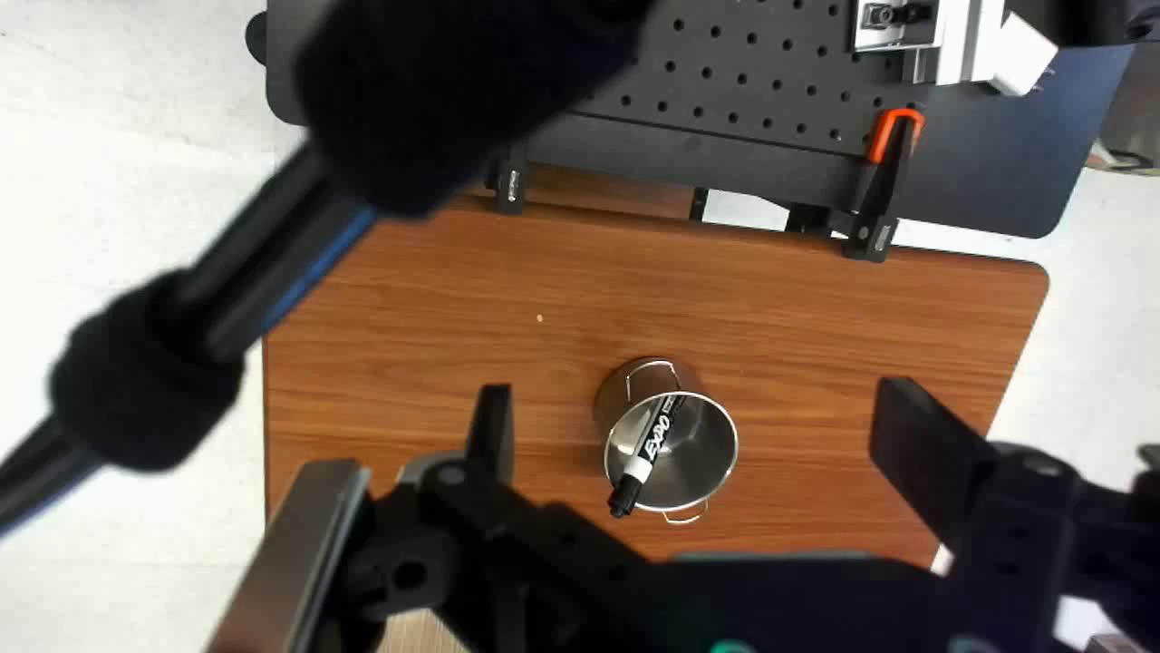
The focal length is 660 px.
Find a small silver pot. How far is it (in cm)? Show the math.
Location: (699, 452)
Edge pixels: (606, 380), (716, 490)
Size in the image = √((716 − 606)² + (490 − 380)²) = 156 px
True size ≈ 11.6 cm
Depth = focal length × true size / size in the image = 660 × 11.6 / 156 = 49.1 cm
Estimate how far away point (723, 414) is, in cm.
47.9
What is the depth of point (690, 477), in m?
0.513
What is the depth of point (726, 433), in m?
0.504
